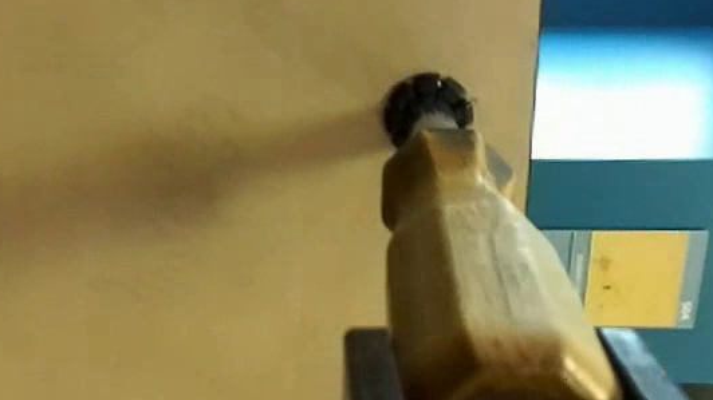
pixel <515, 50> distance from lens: 12.2 inches
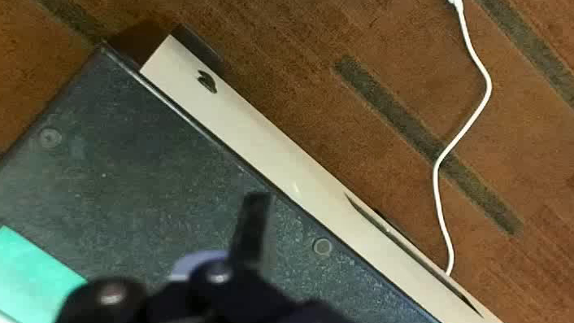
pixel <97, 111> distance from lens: 13.9 inches
